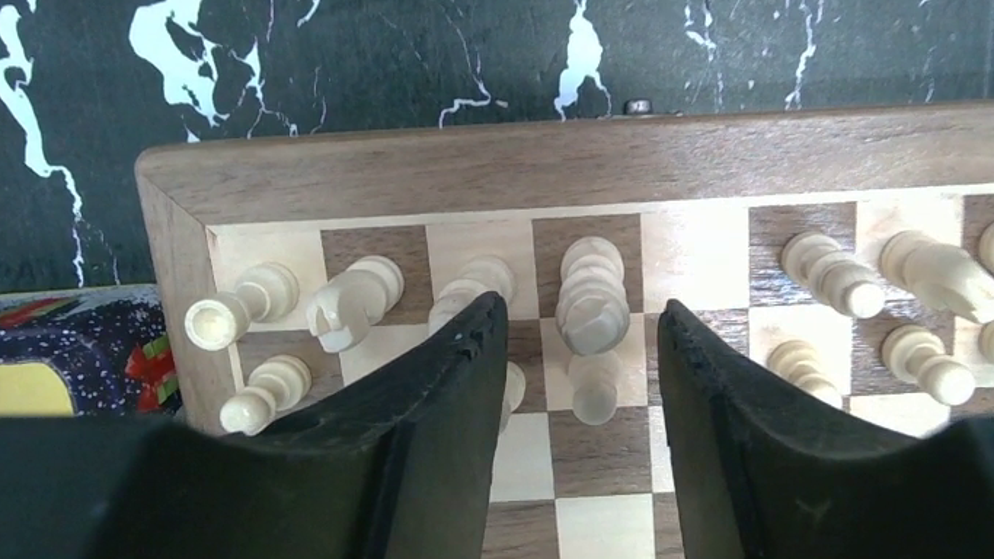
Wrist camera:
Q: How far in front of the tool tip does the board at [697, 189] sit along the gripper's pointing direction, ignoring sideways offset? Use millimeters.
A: 41 millimeters
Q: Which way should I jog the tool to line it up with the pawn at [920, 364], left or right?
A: Right
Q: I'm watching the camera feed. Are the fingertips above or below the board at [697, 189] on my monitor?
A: Below
